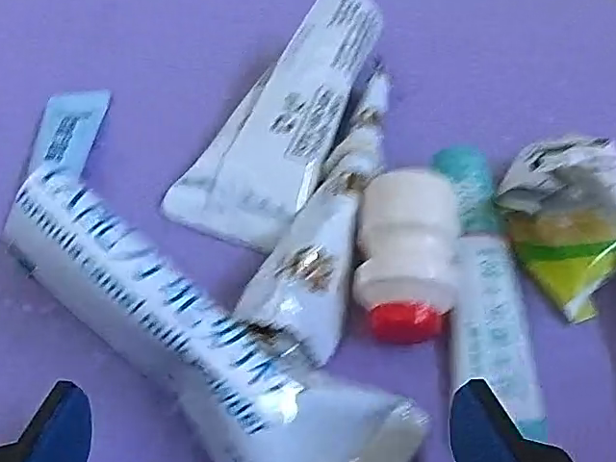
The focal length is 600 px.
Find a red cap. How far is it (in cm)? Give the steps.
Position in the image: (405, 322)
Opposite edges: (368, 322), (443, 322)
Apparent size = 443 - 368 = 75 px
Physical size: about 1.8 cm
Distance from the camera = focal length * physical size / apparent size = 600 * 1.8 / 75 = 14.4 cm
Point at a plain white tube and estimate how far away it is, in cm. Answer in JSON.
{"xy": [291, 139], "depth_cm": 16.9}
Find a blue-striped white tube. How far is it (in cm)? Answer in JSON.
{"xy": [194, 350], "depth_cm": 10.9}
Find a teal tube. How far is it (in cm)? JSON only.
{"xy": [493, 312], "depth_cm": 13.9}
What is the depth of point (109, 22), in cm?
24.9
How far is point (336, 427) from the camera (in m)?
0.115
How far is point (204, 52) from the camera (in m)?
0.230
